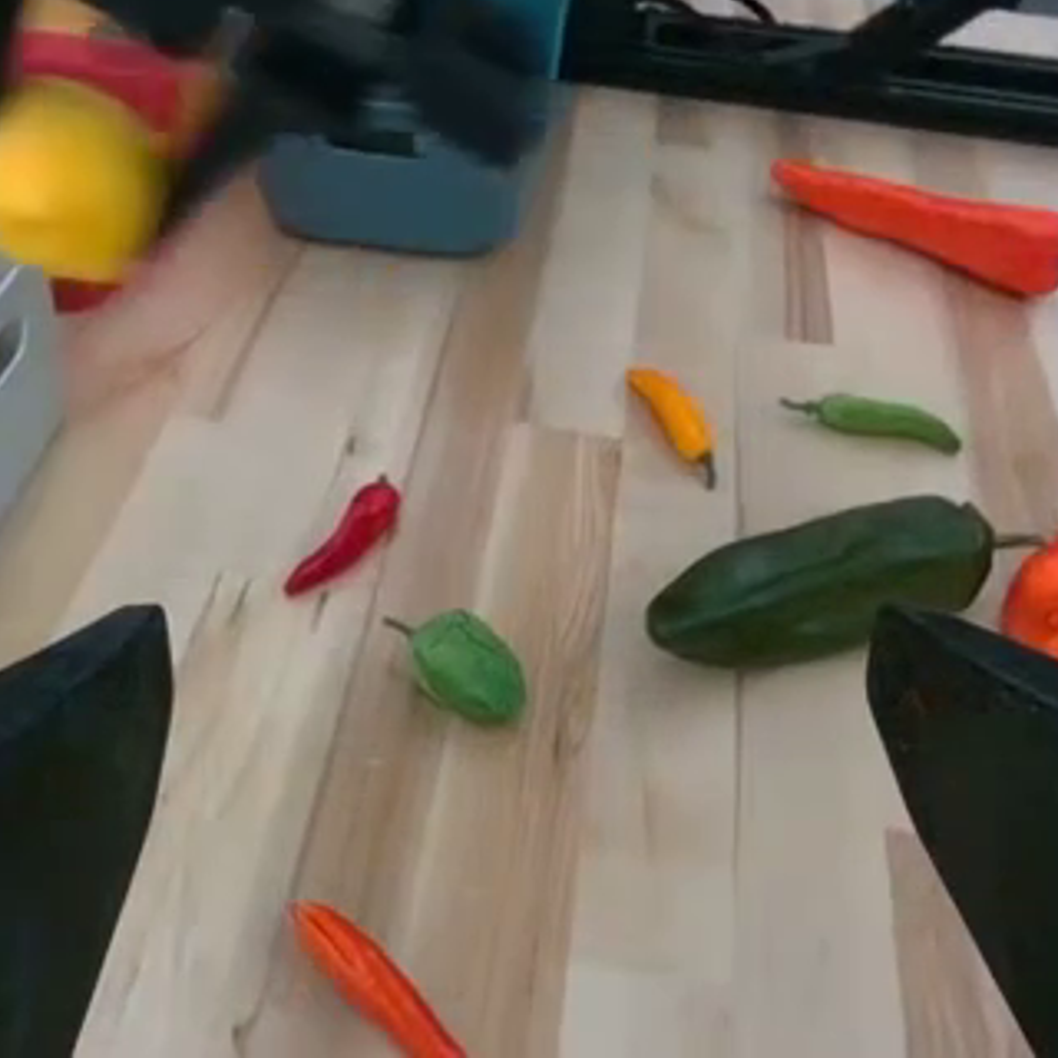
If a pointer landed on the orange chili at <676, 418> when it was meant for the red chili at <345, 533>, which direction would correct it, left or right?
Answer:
left
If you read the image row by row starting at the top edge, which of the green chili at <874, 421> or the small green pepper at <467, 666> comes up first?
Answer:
the green chili
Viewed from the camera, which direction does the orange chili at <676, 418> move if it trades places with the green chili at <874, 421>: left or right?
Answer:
right
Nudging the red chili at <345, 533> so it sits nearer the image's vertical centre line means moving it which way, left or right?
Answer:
right
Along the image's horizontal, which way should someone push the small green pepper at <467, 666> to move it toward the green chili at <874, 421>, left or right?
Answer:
right
